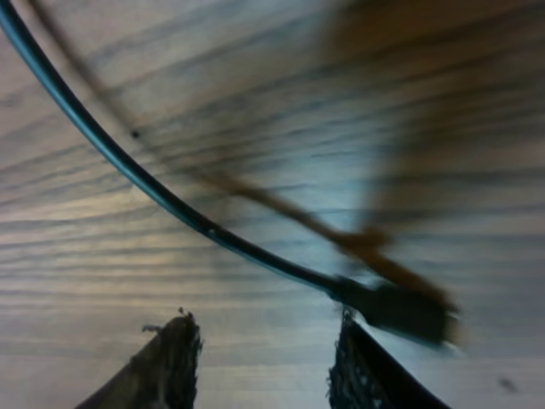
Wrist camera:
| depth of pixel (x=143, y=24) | 70 millimetres. |
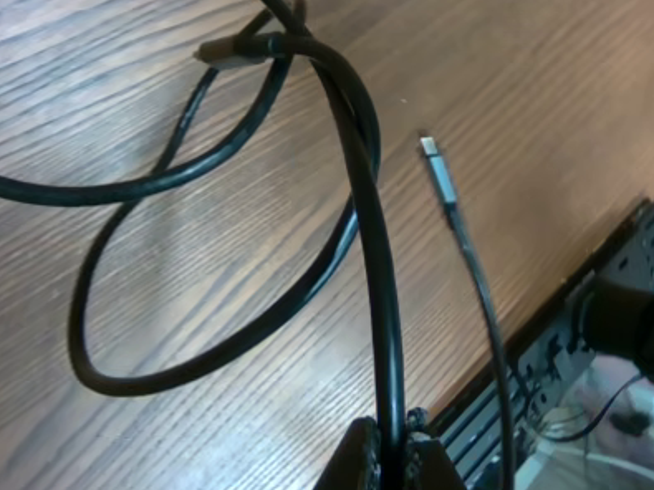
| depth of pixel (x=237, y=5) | 329 millimetres. |
